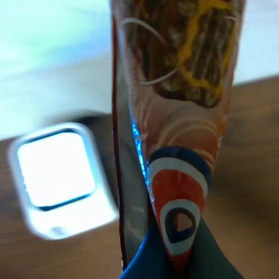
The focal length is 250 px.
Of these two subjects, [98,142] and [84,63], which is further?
[98,142]

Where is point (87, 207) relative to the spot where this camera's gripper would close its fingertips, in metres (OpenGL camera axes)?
(-0.070, -0.042, -0.201)

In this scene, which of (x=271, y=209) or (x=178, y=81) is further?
(x=271, y=209)

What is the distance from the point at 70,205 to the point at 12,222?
0.125m

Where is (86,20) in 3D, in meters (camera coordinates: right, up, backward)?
(-0.048, 0.111, -0.241)

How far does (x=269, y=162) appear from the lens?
348 mm

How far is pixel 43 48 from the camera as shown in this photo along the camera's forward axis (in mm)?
261

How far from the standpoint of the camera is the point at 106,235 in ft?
1.110

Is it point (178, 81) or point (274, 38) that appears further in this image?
point (274, 38)

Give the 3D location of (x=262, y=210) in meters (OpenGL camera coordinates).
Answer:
(0.167, -0.096, -0.320)

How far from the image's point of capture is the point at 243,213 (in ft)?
1.060

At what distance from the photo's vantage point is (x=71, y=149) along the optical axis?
303mm

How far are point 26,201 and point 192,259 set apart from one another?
283 millimetres

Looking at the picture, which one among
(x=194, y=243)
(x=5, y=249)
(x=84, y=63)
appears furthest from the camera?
(x=5, y=249)

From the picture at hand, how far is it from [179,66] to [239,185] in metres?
0.316

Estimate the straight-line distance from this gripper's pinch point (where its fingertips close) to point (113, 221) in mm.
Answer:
262

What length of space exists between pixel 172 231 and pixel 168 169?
0.64 inches

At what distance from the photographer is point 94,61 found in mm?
289

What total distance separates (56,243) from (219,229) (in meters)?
0.214

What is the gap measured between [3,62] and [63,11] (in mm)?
88

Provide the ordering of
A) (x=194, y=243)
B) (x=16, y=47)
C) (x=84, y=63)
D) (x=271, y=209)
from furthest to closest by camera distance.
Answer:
(x=271, y=209) > (x=84, y=63) > (x=16, y=47) > (x=194, y=243)

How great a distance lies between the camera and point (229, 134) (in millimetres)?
377

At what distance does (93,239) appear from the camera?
1.110ft

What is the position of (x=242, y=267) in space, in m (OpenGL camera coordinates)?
(0.127, -0.159, -0.295)

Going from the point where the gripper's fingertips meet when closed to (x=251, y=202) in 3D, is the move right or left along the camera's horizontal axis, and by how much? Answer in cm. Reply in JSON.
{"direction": "right", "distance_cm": 14.1}

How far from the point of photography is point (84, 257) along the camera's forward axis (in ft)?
1.086

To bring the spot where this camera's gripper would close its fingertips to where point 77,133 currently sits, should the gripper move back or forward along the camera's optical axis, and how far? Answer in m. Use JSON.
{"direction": "forward", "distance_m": 0.218}
